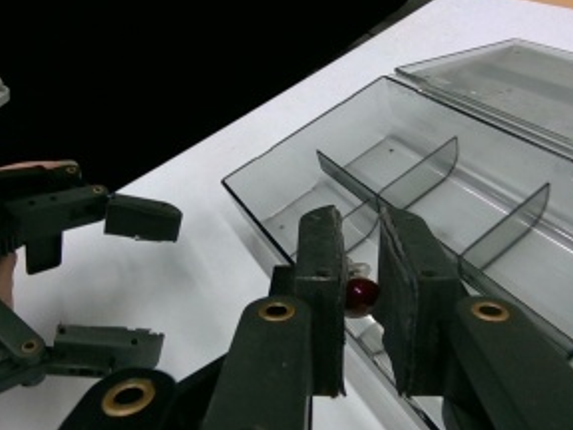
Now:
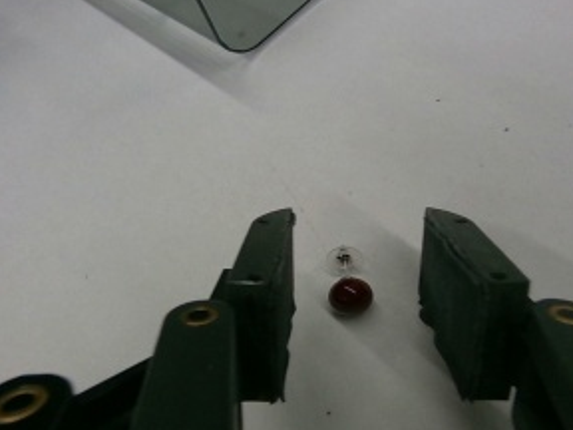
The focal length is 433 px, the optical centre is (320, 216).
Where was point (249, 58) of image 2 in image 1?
out of view
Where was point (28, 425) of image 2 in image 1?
on the gripper
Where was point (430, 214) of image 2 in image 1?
on the gripper
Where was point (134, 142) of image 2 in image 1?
out of view
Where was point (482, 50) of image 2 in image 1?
out of view
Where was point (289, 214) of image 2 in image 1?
on the gripper
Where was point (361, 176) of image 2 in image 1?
out of view
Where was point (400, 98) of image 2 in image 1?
out of view
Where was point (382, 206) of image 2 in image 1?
out of view
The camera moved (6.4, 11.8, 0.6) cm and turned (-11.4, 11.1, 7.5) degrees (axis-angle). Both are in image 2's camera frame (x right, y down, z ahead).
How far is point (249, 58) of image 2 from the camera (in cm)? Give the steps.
In image 1: out of view, so can't triangulate
Estimated depth ≈ 17.4 cm
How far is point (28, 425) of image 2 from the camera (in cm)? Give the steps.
In image 1: it moves with the camera, so can't triangulate
Estimated depth ≈ 5.2 cm
